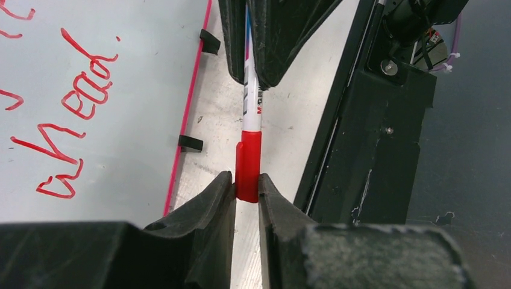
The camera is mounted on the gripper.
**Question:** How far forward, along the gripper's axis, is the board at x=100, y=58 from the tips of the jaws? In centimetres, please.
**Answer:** 12.2 cm.

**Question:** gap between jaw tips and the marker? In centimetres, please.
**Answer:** 2.4 cm.

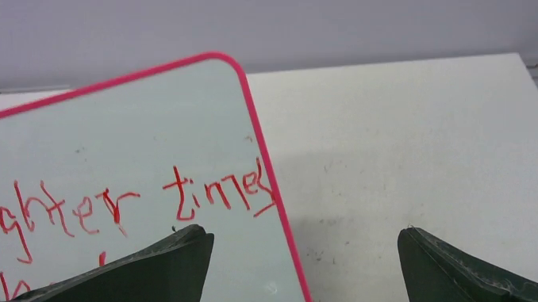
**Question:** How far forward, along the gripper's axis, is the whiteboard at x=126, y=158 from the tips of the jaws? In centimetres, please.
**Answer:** 11.7 cm.

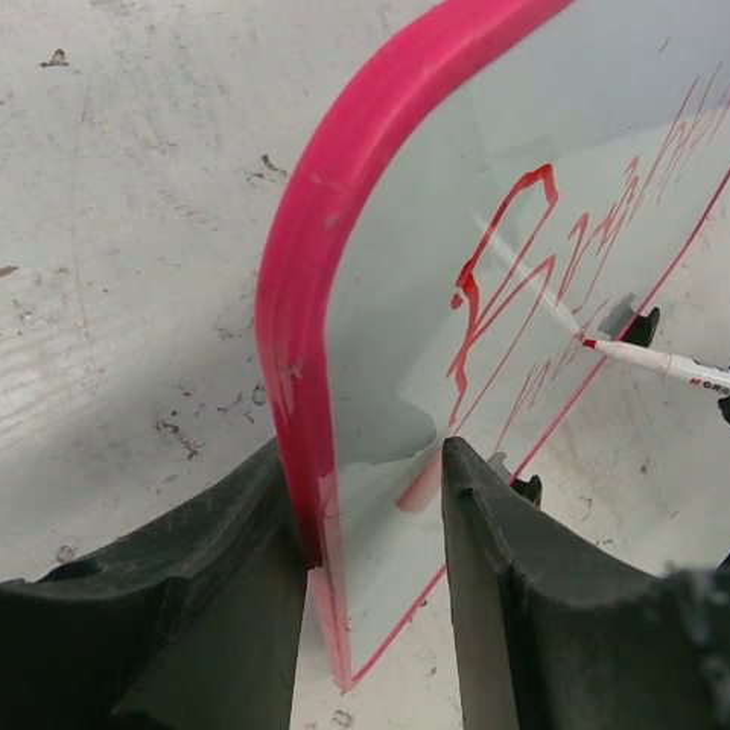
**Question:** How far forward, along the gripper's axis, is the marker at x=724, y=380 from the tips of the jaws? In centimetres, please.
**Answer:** 7.7 cm.

